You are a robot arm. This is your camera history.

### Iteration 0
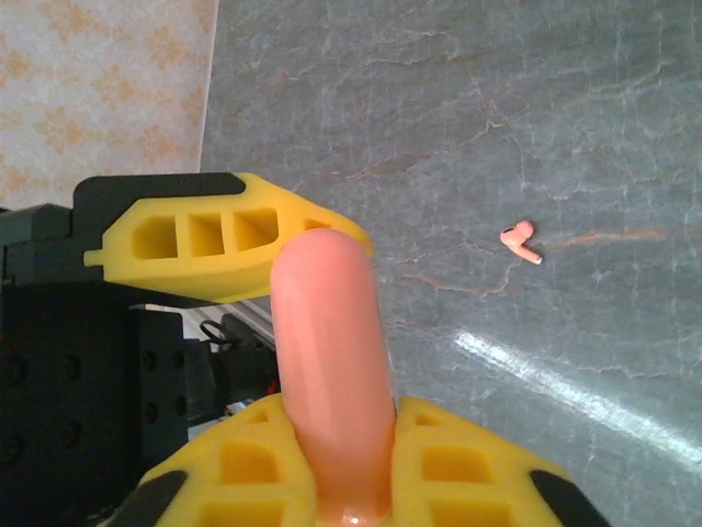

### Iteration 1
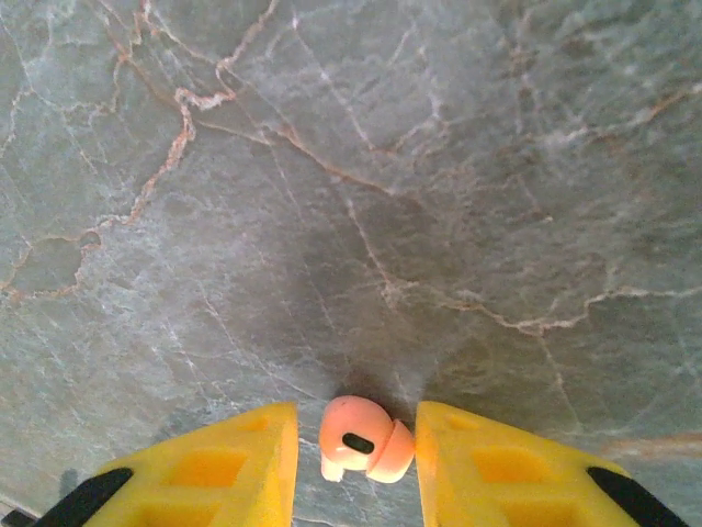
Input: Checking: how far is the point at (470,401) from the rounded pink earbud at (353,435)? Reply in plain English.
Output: Close to 2.6cm.
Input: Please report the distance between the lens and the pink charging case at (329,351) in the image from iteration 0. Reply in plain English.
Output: Depth: 7.7cm.
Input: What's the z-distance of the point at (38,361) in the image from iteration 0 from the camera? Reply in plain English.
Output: I'd estimate 10.7cm.
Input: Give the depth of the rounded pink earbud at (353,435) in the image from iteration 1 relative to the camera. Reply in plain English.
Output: Depth: 9.1cm.
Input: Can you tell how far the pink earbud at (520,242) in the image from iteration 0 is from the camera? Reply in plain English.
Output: 29.7cm.
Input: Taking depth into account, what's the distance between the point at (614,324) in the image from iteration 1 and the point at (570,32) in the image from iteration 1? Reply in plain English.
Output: My estimate is 4.4cm.
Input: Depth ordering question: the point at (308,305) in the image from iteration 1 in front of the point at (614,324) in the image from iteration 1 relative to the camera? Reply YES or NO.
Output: NO
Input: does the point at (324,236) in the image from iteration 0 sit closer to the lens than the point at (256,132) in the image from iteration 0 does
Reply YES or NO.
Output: YES
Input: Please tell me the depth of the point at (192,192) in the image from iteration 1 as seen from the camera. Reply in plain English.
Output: Depth: 9.3cm.
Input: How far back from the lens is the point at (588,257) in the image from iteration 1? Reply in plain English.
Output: It's roughly 6.4cm from the lens.
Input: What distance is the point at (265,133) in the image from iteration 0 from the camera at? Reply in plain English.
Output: Maybe 51.4cm.
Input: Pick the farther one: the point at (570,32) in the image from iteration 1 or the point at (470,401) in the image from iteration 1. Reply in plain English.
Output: The point at (470,401) in the image from iteration 1.
